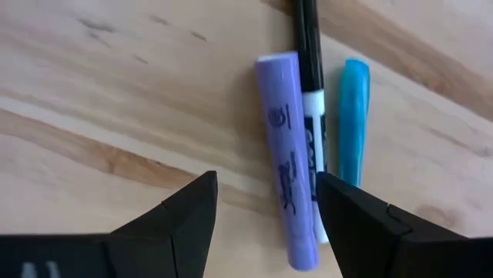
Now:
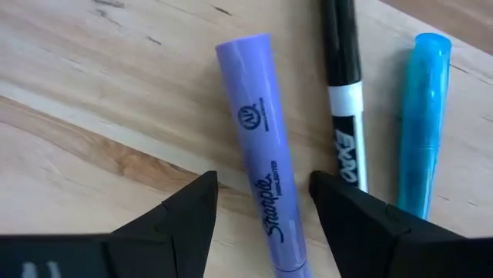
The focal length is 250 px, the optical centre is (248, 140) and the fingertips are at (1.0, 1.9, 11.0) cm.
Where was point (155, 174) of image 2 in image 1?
[143, 171]
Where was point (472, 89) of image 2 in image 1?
[384, 95]
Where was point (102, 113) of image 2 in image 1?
[93, 120]
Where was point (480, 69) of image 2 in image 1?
[389, 81]
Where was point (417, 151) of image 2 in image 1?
[351, 144]
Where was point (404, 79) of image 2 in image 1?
[339, 90]
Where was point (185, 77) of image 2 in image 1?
[168, 89]
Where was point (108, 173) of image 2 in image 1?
[101, 172]
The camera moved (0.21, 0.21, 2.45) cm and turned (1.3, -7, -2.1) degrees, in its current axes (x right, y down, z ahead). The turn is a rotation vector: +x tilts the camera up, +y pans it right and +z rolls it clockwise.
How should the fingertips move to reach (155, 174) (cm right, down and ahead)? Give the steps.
Match in image 1: (143, 171)
Lens distortion: small
Corrected for the turn = (143, 171) rotated by (-1.3, 7, 2.1) degrees = (176, 172)
Parallax in x = 176 - 155 = 21 px
Pixels from centre = 176 - 248 = -72 px
Depth = (focal length · move right - pixels from centre · move ahead) / parallax = (250 · 0.21 - (-72) · 2.45) / 21 = (52.5 - (-176.4)) / 21 = 228.9 / 21 = 10.9 cm
Right of the camera = (x - centre x) · depth / focal length = (155 - 248) · 10.9 / 250 = -4.1 cm
Down from the camera = (y - centre y) · depth / focal length = (174 - 140) · 10.9 / 250 = 1.5 cm
Offset = (right, down, depth) - fingertips = (-4.1, 1.5, 10.9) - (1.0, 1.9, 11.0) = (-5.1, -0.4, -0.1) cm
If I closed now, would that point be between the fingertips? no
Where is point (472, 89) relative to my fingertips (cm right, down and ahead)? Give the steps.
Match in image 1: (384, 95)
Lens distortion: small
Corrected for the turn = (384, 95) rotated by (-1.3, 7, 2.1) degrees = (428, 103)
Parallax in x = 428 - 472 = -44 px
Pixels from centre = 428 - 248 = 180 px
Depth = (focal length · move right - pixels from centre · move ahead) / parallax = (250 · 0.21 - 180 · 2.45) / (-44) = (52.5 - 441) / (-44) = -388.5 / (-44) = 8.8 cm
Right of the camera = (x - centre x) · depth / focal length = (472 - 248) · 8.8 / 250 = 7.9 cm
Down from the camera = (y - centre y) · depth / focal length = (89 - 140) · 8.8 / 250 = -1.8 cm
Offset = (right, down, depth) - fingertips = (7.9, -1.8, 8.8) - (1.0, 1.9, 11.0) = (6.9, -3.7, -2.2) cm
If I closed now, would that point be between the fingertips? no
